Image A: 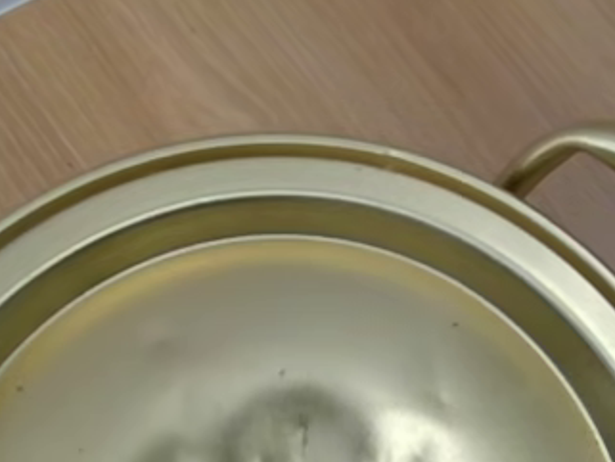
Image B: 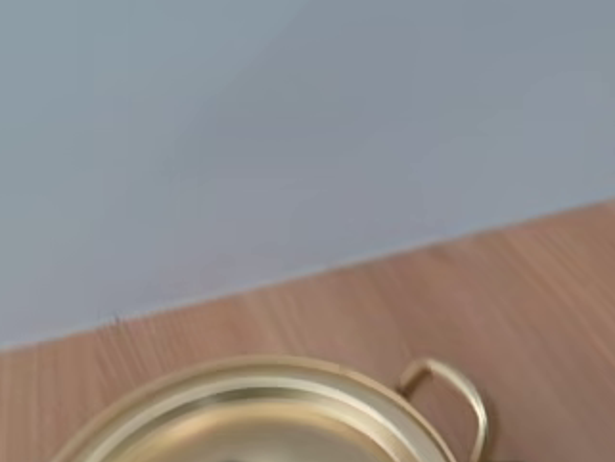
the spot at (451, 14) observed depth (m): 0.414
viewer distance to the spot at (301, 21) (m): 0.395
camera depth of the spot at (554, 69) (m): 0.451
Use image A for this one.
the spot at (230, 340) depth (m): 0.152
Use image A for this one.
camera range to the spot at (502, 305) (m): 0.152
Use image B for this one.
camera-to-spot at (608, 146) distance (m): 0.497
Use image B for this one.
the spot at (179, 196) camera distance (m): 0.433
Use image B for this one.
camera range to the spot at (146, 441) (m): 0.303
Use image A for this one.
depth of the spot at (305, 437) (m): 0.143
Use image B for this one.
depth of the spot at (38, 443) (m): 0.398
